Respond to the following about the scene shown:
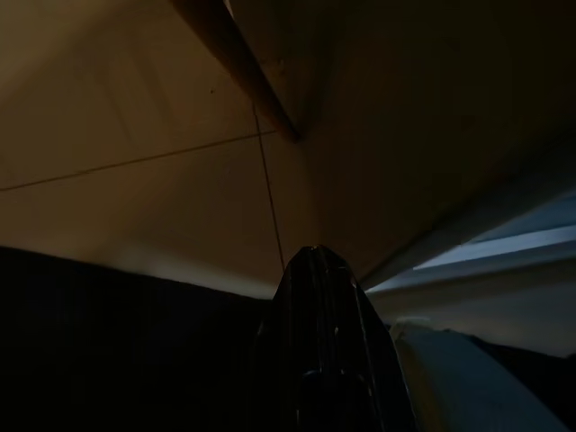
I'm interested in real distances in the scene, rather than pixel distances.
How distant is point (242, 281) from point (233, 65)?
12.48 inches

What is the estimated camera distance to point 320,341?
73mm

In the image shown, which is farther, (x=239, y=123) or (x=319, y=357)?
(x=239, y=123)

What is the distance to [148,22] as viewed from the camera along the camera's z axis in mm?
743

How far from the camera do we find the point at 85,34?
0.754m

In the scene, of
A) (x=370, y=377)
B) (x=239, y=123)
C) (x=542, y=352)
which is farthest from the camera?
(x=239, y=123)

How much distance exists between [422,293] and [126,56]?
2.348 feet

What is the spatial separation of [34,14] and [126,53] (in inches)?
9.47

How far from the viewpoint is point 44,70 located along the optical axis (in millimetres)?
745

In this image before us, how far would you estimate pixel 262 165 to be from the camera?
607mm

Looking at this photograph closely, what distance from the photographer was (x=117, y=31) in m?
0.748

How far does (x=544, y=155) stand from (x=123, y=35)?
0.854m

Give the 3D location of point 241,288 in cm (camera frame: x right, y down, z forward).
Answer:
(-7.1, 11.1, 55.7)

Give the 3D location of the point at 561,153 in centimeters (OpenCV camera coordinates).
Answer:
(6.2, -1.4, 8.1)

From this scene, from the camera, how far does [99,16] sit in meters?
0.760

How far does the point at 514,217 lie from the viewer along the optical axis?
10.8 centimetres

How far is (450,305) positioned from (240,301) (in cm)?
30.8

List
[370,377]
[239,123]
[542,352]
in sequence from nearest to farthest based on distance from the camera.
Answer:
[370,377] < [542,352] < [239,123]

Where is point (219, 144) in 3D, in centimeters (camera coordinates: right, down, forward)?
(-11.8, -12.4, 62.6)

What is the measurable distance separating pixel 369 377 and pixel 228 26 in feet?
1.137

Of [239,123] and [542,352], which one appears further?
[239,123]

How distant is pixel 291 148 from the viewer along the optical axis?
0.608 metres
